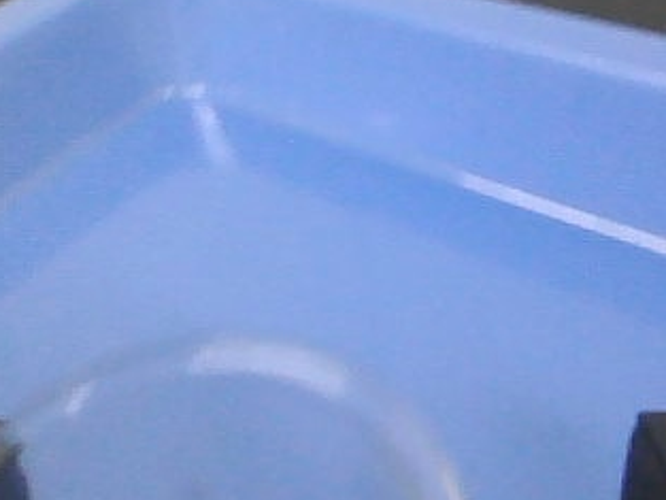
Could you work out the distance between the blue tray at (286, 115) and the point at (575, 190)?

roughly 71 millimetres

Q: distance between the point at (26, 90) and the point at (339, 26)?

roughly 70 millimetres

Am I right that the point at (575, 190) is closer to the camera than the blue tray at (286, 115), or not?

yep

